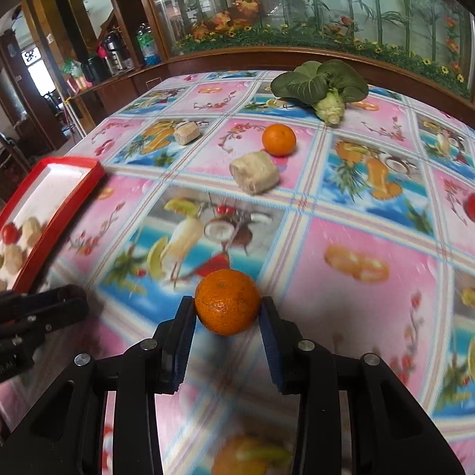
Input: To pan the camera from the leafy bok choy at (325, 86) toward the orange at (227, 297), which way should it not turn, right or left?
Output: right
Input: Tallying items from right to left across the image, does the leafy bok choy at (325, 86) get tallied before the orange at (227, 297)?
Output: yes
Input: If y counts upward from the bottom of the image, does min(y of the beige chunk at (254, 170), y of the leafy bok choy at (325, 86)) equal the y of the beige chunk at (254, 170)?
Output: yes
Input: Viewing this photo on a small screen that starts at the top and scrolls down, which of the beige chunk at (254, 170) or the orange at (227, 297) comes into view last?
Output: the orange
